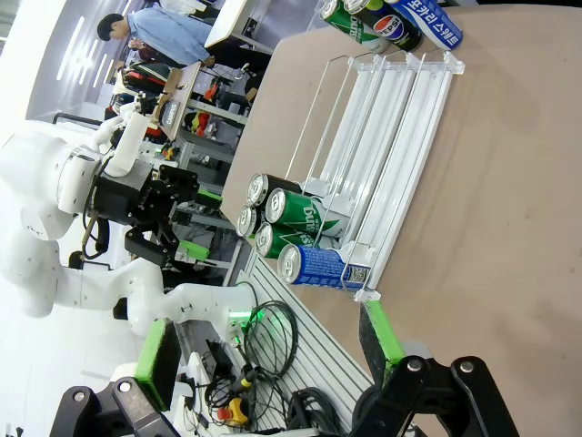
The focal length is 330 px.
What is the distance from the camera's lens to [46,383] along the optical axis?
1237 mm

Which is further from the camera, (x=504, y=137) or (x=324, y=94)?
(x=324, y=94)

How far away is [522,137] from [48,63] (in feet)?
16.336

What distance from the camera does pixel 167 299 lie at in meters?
0.862

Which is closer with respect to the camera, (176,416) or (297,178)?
(297,178)

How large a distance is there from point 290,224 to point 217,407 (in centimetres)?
83.6

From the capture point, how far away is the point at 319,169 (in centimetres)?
65.1

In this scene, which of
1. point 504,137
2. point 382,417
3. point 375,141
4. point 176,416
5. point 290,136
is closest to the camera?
point 382,417

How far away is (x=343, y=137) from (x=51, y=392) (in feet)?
5.910

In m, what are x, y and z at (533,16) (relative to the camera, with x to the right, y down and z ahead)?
(0.334, -0.290, 0.297)

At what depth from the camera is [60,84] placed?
11.722ft

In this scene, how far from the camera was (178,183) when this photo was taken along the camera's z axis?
441mm

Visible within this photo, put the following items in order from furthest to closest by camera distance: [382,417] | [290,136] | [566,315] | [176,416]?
1. [176,416]
2. [290,136]
3. [566,315]
4. [382,417]

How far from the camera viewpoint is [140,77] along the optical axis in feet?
11.349

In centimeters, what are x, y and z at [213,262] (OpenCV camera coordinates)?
(-76.2, 35.1, 312.2)

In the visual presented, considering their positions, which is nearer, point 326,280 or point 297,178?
point 326,280

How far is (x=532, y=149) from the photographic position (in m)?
0.307

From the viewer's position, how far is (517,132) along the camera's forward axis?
1.065ft

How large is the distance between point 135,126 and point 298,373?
2.337ft

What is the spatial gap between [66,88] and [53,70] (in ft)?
1.529

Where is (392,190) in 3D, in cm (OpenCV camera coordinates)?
(15.0, -5.3, 47.4)

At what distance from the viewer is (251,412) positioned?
914 millimetres

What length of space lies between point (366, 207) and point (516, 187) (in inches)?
9.62
